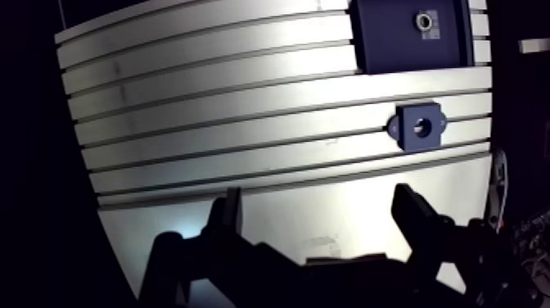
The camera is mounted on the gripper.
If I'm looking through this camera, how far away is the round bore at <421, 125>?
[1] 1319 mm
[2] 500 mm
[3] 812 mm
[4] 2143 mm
2
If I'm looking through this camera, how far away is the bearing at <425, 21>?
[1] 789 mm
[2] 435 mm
2
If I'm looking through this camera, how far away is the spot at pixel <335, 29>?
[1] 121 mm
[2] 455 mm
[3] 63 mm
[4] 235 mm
2
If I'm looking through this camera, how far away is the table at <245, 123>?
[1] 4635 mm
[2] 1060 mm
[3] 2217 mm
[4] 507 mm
4
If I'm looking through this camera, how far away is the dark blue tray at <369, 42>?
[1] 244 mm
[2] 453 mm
2
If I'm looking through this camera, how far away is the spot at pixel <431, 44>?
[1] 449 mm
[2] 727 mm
1
